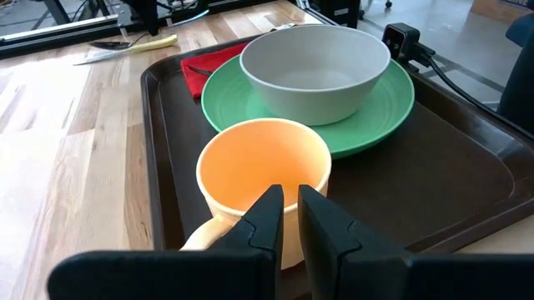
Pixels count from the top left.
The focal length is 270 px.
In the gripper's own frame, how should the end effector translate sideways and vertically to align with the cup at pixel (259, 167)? Shift 0.7 inches left and 1.3 inches down.
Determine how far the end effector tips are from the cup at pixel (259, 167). Around 4.6 inches, I'd say.
